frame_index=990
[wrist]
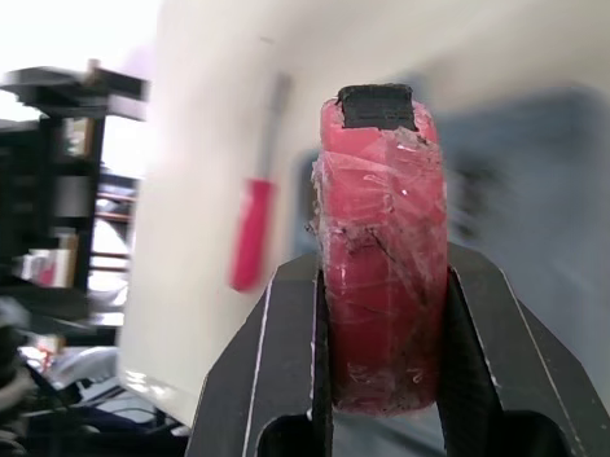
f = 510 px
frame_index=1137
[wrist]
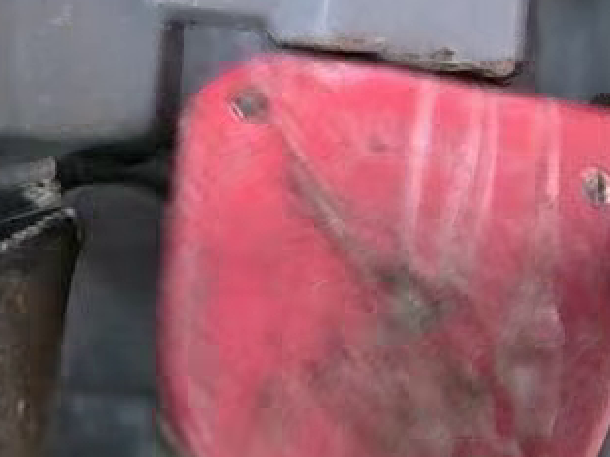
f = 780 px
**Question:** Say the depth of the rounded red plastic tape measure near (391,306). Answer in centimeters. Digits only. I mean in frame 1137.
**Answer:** 8.9

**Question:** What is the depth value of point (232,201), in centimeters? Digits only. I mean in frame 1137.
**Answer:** 8.5

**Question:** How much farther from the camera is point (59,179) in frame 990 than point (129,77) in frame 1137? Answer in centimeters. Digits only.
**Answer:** 14.1

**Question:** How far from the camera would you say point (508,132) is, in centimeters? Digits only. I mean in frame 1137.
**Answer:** 9.4

